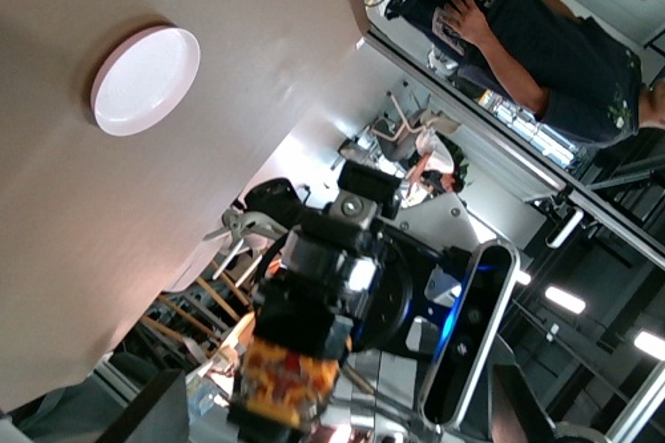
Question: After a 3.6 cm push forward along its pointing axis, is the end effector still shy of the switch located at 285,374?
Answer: Yes.

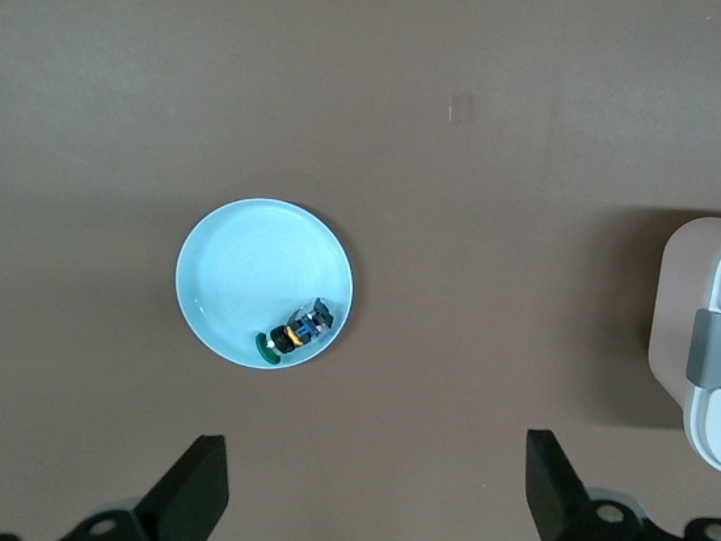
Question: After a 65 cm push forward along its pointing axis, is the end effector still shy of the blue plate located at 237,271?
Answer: No.

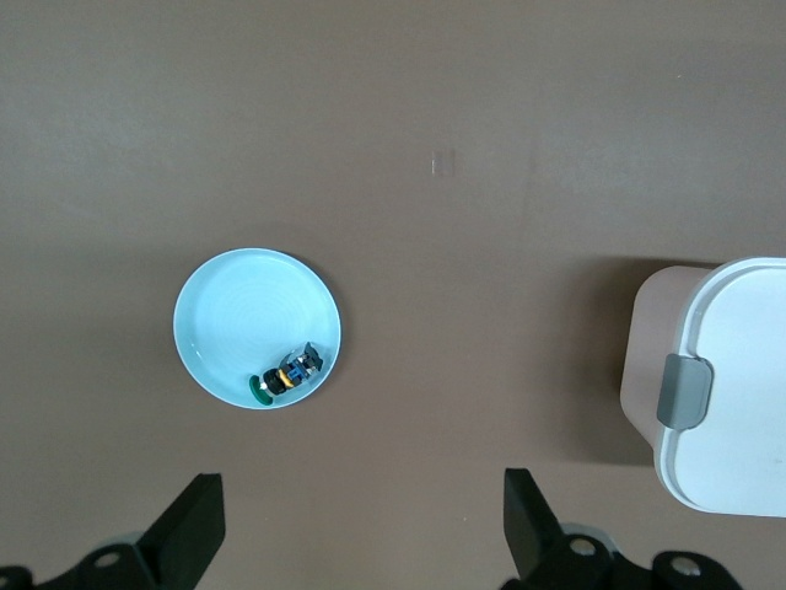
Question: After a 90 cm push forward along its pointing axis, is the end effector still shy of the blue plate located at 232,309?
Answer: No.

